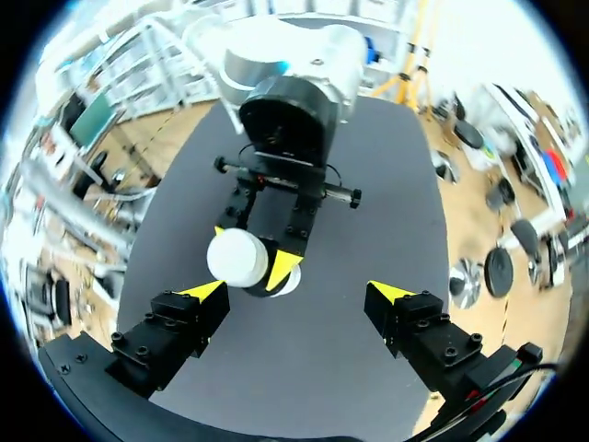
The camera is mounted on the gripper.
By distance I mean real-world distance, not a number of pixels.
What's the spatial distance between the point at (453,203) and the point at (351,238)? Don't use digits.
Answer: One thousand four hundred sixty-six millimetres.
What's the spatial distance between the point at (228,85) and the point at (416,238)? Don't use digits.
Answer: Four hundred twenty-nine millimetres.
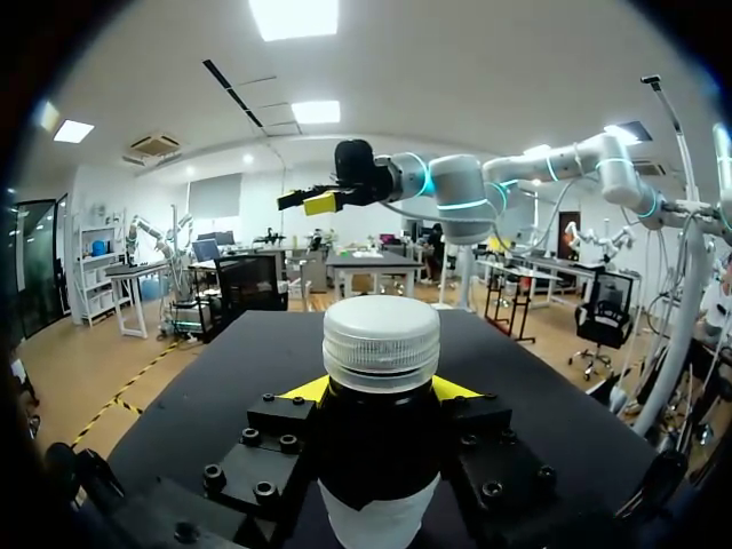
What's the spatial distance between the point at (565,316) and the point at (533,134)? Don't use digits.
Answer: Two thousand seven hundred eighty-seven millimetres.
What's the spatial distance between the point at (458,225) and the point at (192,324)? Don't use digits.
Answer: Two thousand seven hundred twelve millimetres.
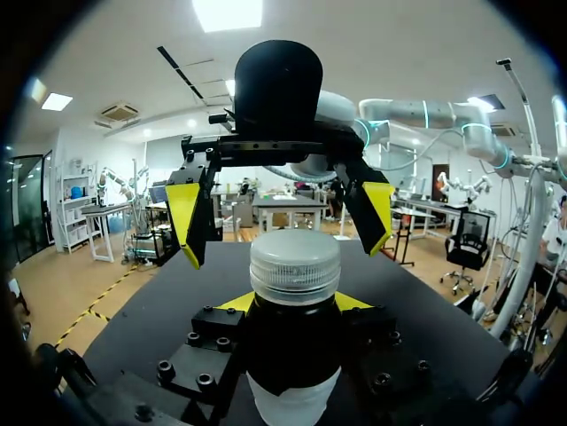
What's the spatial distance between the point at (368,279) and the point at (402,246)? Don't use digits.
Answer: Two thousand nine hundred fifty-two millimetres.
What's the spatial distance between the point at (143,212) and the point at (253,91)? Don't use digits.
Answer: Two thousand eight hundred sixty-five millimetres.
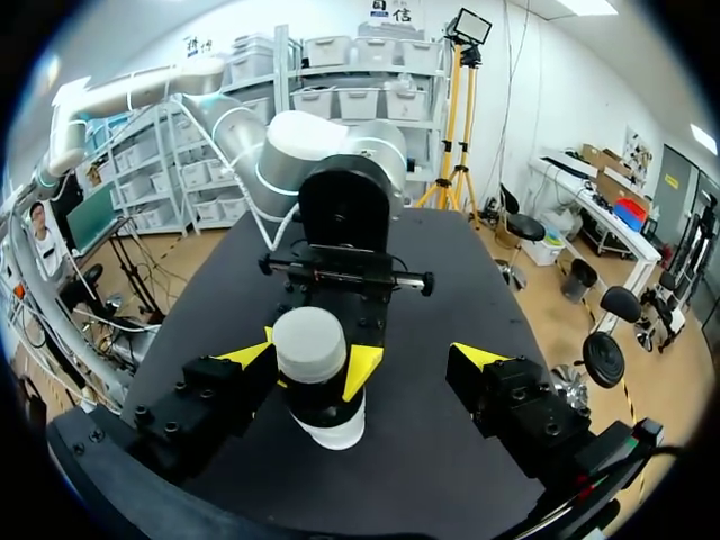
What's the spatial distance between the point at (344,459) and the point at (485,225)? Don't use digits.
Answer: Two thousand five hundred twenty millimetres.
What's the spatial distance between the point at (252,363) and the point at (492,230)? Don't use digits.
Answer: Two thousand five hundred thirty-six millimetres.
